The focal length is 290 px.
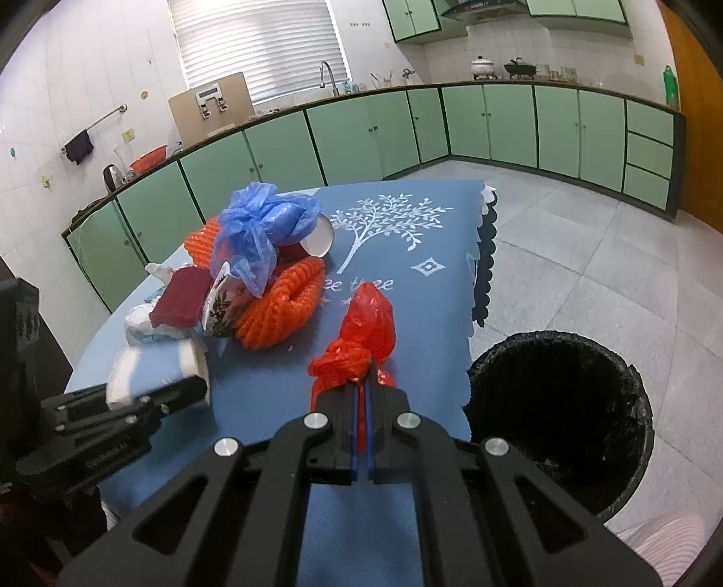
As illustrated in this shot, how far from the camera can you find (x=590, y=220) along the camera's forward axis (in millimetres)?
1150

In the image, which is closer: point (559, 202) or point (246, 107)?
point (559, 202)

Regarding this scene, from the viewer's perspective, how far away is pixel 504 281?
0.971 metres

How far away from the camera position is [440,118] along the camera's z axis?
7.128 feet

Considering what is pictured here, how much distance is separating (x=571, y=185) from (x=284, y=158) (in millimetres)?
2031

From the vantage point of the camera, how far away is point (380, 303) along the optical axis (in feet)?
0.483

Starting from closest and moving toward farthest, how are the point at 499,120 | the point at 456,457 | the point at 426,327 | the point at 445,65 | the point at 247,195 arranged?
the point at 456,457 < the point at 426,327 < the point at 247,195 < the point at 499,120 < the point at 445,65

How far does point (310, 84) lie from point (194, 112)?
1.070m

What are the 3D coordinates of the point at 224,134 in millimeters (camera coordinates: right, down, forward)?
(-821, -957, 1360)

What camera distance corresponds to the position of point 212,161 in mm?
1391

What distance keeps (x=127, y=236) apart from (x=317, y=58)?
2.074 metres

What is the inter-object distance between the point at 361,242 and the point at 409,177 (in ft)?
6.673

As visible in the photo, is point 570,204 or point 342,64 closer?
point 570,204

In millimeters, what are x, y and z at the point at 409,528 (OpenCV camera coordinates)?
(25, 122, 108)

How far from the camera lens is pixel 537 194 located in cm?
149.6

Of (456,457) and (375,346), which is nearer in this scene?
(456,457)

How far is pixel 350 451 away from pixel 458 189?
44.2cm

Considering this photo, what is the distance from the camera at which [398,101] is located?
187.6 cm

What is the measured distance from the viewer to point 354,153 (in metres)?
1.887

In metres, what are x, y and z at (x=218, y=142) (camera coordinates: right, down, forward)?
(-0.852, -0.902, 1.360)

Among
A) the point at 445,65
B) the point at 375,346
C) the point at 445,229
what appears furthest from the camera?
the point at 445,65

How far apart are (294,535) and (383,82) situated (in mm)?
3028

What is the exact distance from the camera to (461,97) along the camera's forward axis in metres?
1.906
